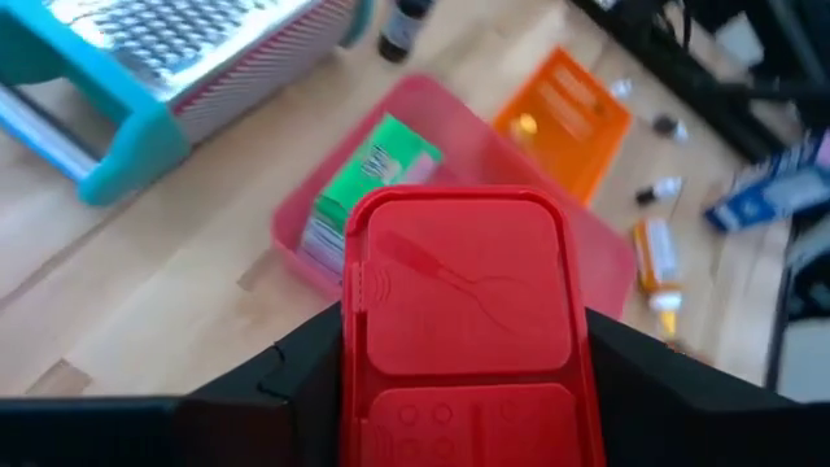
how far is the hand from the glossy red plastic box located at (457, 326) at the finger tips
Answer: 1.3 inches
